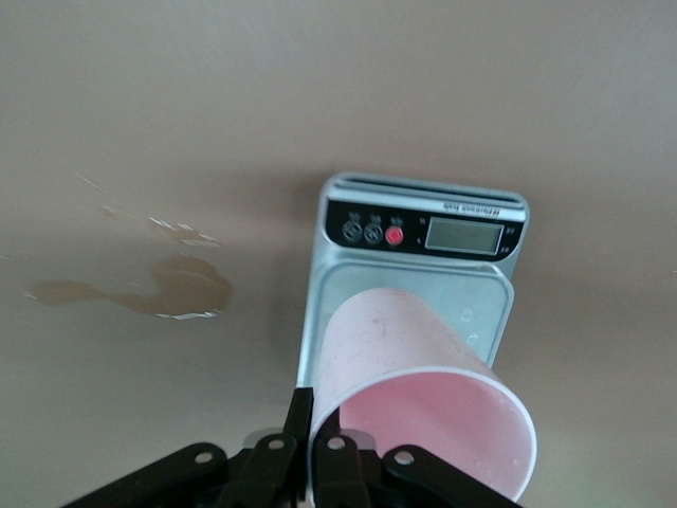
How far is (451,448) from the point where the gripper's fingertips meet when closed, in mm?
63

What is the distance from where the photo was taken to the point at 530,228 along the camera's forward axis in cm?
31.2

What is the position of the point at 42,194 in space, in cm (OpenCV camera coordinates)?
(-19.6, -4.2, 26.6)

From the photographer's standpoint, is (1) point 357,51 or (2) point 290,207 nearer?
(1) point 357,51

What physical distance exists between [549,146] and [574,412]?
0.265 m

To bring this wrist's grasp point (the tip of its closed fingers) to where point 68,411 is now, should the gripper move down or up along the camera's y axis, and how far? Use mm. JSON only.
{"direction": "down", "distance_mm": 63}

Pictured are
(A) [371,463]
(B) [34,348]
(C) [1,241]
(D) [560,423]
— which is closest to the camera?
(A) [371,463]

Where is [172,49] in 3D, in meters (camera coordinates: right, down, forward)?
(-0.101, -0.125, 0.242)

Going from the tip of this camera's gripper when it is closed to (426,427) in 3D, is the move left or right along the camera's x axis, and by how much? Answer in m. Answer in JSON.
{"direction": "right", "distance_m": 0.051}

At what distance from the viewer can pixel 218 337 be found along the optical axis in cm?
32.1

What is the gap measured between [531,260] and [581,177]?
7.1cm

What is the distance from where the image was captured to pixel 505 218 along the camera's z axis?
287mm

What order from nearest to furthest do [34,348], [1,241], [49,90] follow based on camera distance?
1. [49,90]
2. [1,241]
3. [34,348]

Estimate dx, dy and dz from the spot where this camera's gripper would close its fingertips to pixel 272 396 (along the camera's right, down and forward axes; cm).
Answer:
(-4.9, 5.5, 18.4)

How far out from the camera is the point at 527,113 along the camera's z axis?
277mm

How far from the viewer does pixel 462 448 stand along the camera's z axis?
6.84 inches

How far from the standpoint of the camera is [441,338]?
165mm

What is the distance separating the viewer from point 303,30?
0.245 meters

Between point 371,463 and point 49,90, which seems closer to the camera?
point 371,463

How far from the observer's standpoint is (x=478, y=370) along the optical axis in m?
0.136

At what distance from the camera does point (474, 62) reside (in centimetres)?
26.1

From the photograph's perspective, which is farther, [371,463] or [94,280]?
[94,280]

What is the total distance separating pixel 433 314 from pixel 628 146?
8.43 inches

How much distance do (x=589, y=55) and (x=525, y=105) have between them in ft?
0.163

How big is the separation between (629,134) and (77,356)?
44.3 cm

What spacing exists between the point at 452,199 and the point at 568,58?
0.386ft

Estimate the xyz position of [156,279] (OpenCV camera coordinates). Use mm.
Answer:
(-135, 16, 297)
